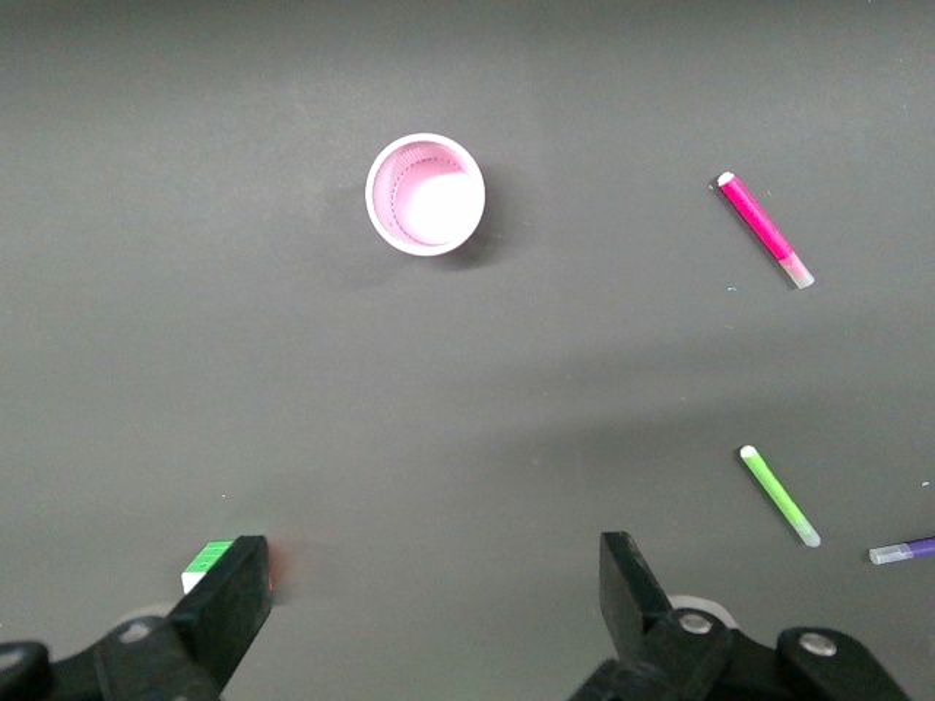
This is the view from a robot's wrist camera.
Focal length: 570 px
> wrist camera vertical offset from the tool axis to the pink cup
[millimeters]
Up 190mm.
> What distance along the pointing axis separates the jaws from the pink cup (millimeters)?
369mm.
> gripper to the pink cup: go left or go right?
Left.
